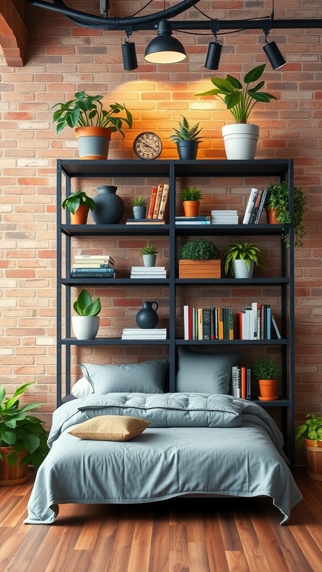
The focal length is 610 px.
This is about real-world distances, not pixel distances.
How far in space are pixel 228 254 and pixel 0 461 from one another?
6.88 feet

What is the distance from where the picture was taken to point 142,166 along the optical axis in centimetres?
434

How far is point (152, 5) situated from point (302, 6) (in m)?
1.11

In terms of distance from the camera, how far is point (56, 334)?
4551 mm

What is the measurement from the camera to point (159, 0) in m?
4.57

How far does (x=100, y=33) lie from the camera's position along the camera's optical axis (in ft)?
15.1

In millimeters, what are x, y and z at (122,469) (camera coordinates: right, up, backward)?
(-200, -960, -3201)

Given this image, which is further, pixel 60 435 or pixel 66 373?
pixel 66 373

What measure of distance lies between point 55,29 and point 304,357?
3076 millimetres

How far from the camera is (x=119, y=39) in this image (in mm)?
4605

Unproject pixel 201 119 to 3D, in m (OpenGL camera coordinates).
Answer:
(0.30, 1.25, -4.59)

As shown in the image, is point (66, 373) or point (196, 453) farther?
point (66, 373)

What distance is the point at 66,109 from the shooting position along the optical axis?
4.25 m

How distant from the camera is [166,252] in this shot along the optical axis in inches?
181

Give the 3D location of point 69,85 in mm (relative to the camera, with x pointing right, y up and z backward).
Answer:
(-686, 1504, -4594)

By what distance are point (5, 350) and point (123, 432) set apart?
1608 millimetres

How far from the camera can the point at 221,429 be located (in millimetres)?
3584

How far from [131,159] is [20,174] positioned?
85 cm

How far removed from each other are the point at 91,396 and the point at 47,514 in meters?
0.88

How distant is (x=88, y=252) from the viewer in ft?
15.1

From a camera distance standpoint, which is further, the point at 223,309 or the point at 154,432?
the point at 223,309
